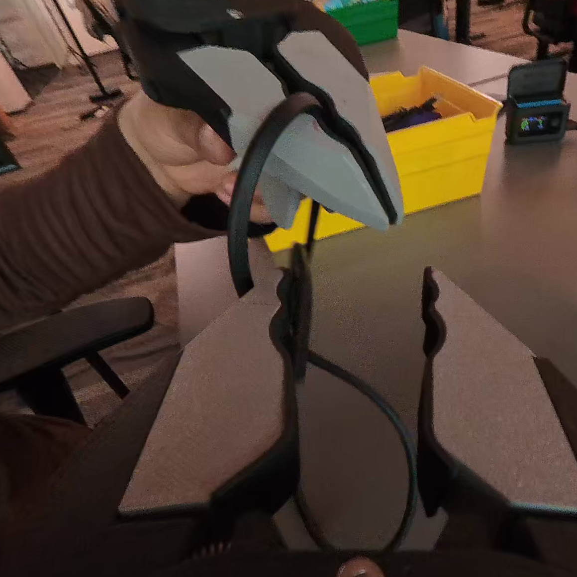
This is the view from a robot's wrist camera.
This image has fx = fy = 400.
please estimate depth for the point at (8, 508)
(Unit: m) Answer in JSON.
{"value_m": 0.326}

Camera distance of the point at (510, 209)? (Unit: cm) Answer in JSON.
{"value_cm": 42.0}

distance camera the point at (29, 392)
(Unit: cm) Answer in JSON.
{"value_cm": 58.2}

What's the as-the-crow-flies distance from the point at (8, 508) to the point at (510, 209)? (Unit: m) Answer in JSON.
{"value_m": 0.526}

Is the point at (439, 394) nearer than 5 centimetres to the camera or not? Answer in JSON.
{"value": false}

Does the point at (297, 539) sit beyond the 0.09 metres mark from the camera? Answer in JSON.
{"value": true}

